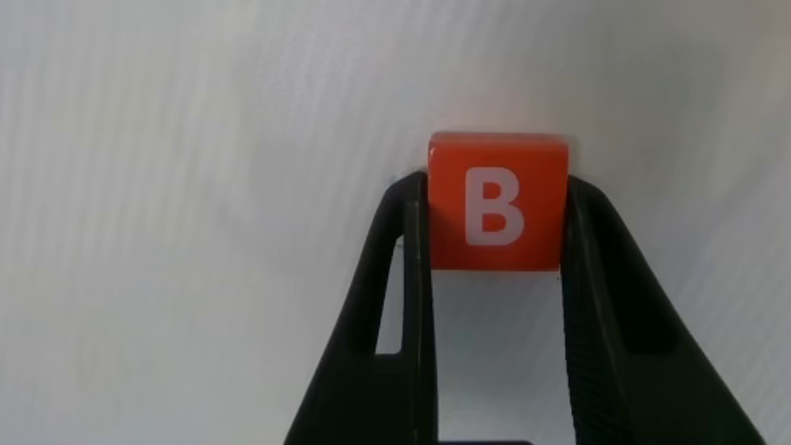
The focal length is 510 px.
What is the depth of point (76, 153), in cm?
12.4
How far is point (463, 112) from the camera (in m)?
0.119
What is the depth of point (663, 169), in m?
0.122
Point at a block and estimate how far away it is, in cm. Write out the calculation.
Pixel: (496, 172)
Edges: (498, 134), (498, 269)
Apparent span = 269 − 134 = 135 px
Real span ≈ 3.0 cm
Depth = focal length × real span / apparent span = 510 × 3.0 / 135 = 11.3 cm
